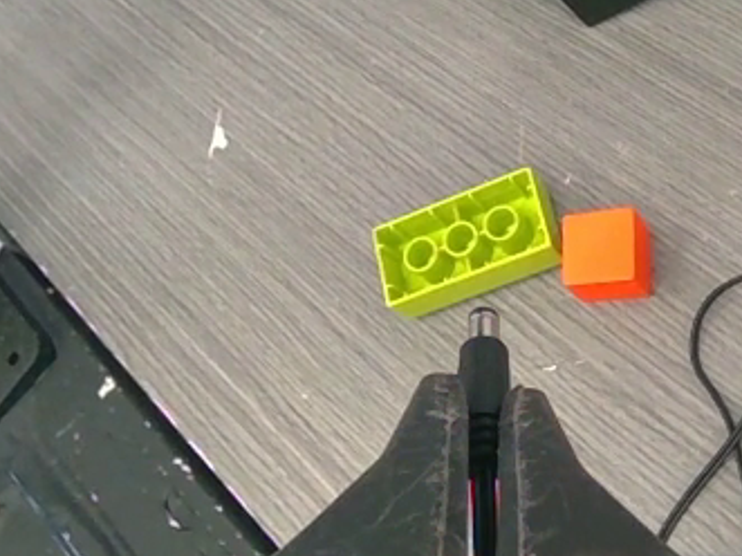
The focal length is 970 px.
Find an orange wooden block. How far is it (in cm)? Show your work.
Position in the image: (601, 236)
Edge pixels: (606, 209), (606, 299)
Size in the image = 299 - 209 = 90 px
Actual size ≈ 3.0 cm
Depth = focal length * actual size / size in the image = 970 * 3.0 / 90 = 32.3 cm
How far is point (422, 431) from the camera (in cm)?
12.0
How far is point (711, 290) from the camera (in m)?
0.33
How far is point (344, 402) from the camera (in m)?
0.37
